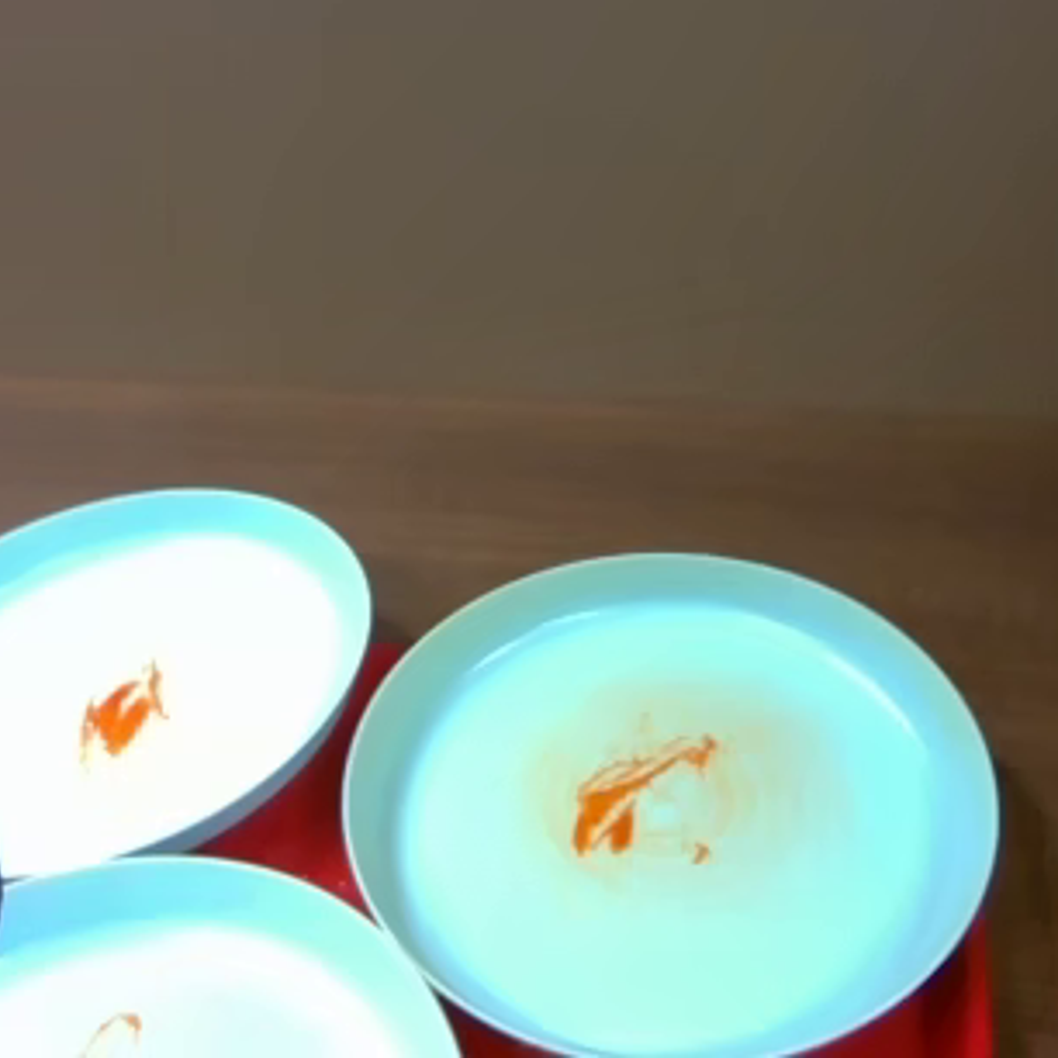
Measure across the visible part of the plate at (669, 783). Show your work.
Real span ≈ 18.1 cm
Edges: (347, 803), (997, 803)
Apparent span = 997 - 347 = 650 px
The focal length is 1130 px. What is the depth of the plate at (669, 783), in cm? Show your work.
Distance = focal length · real span / apparent span = 1130 · 18.1 / 650 = 31.5 cm
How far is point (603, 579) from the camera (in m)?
0.40
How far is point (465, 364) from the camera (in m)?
0.65
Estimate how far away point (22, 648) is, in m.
0.41
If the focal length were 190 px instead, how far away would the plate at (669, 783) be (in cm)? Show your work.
Distance = focal length · real span / apparent span = 190 · 18.1 / 650 = 5.3 cm
